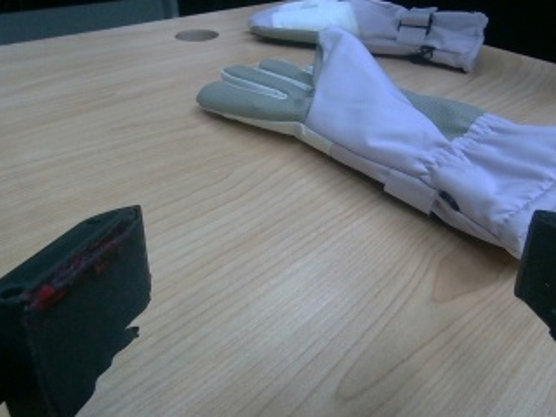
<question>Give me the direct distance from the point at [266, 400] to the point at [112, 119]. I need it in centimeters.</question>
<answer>Straight line: 23.1 centimeters.</answer>
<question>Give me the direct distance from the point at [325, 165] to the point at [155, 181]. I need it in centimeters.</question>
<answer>Straight line: 10.1 centimeters.</answer>
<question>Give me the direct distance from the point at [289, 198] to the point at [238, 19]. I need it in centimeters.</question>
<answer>Straight line: 38.6 centimeters.</answer>
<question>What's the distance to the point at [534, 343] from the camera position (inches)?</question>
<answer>Maybe 5.4 inches.</answer>
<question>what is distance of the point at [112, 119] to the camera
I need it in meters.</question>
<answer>0.276 meters.</answer>
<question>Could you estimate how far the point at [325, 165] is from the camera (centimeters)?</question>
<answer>It's about 23.2 centimeters away.</answer>
